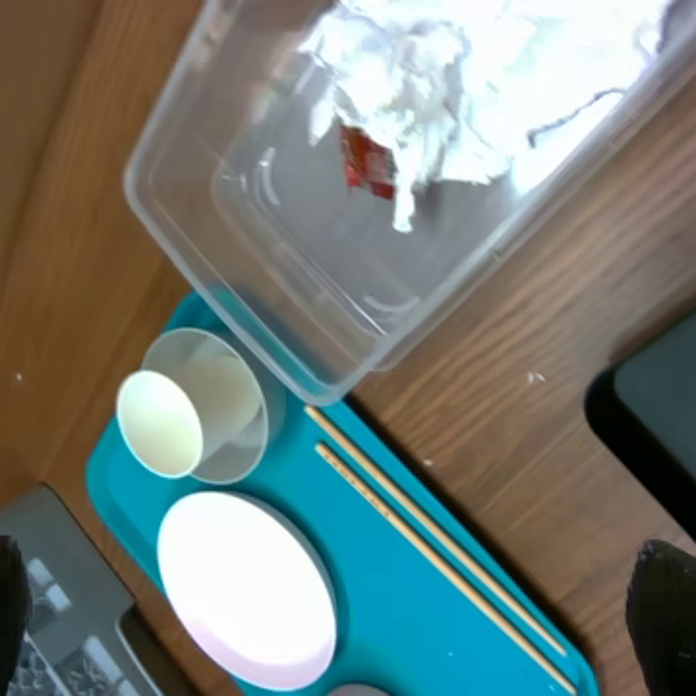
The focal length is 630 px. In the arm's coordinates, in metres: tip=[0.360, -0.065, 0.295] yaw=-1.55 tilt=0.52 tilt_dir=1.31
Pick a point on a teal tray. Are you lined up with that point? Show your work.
Teal tray: at (422, 646)
Where the gripper would land: (591, 272)
Gap right in the picture ≈ -0.086 m
Gap up in the picture ≈ -0.293 m
Picture right, in the arm's axes = (cos(yaw), sin(yaw)) = (cos(-1.55), sin(-1.55)) = (0.021, -1.000)
Picture up, in the arm's axes = (-sin(yaw), cos(yaw)) = (1.000, 0.021)
Move = gap right × picture right + gap up × picture up = -0.086 × (0.021, -1.000) + (-0.293) × (1.000, 0.021) = (-0.295, 0.080) m
Goal = tip + move = (0.360, -0.065) + (-0.295, 0.080) = (0.065, 0.015) m
Length of the move = √((-0.295)² + 0.080²) = 0.306 m
Lined up (within 0.02 m)? 0.306 ≥ 0.02, so no
